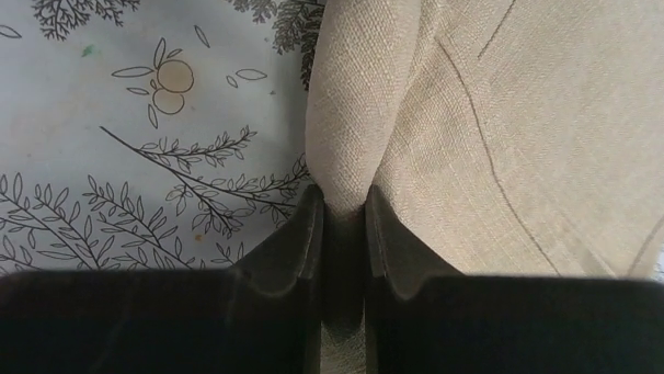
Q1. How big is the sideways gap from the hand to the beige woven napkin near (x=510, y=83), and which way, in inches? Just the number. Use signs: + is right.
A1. 2.5

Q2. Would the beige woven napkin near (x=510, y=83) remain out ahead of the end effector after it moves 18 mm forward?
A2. yes

